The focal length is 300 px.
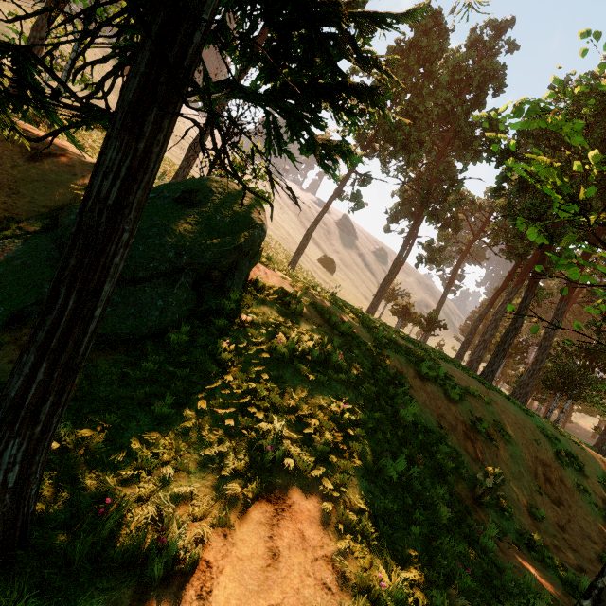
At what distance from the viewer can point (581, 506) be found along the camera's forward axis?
1117cm

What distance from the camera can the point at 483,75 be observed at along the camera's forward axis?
2736 centimetres

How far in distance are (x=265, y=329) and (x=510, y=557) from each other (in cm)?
723

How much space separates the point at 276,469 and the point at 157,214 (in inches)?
229

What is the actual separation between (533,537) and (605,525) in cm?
557

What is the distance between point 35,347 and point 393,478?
5266 mm

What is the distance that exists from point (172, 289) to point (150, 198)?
8.73 feet

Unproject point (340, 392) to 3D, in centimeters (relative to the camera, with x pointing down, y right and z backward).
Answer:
(188, 79, -638)

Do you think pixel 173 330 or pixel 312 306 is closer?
pixel 173 330

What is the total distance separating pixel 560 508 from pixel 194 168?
43507 mm

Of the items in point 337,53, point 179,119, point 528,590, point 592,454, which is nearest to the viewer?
point 337,53

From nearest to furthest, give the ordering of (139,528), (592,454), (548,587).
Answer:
(139,528) < (548,587) < (592,454)

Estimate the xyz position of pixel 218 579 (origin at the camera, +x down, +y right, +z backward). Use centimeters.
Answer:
(283, -87, -310)

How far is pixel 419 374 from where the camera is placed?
36.0ft

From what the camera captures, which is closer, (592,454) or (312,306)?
(312,306)

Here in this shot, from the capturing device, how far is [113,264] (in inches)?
98.1

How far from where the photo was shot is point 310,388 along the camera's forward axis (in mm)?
6117

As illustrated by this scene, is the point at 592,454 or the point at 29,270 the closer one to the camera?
the point at 29,270

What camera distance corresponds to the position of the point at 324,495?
4.35 m

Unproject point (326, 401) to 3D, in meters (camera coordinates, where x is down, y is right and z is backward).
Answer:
(1.94, 0.46, -5.95)

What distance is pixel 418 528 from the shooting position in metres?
4.50

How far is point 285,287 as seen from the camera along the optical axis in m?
9.84

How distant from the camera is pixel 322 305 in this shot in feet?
34.7
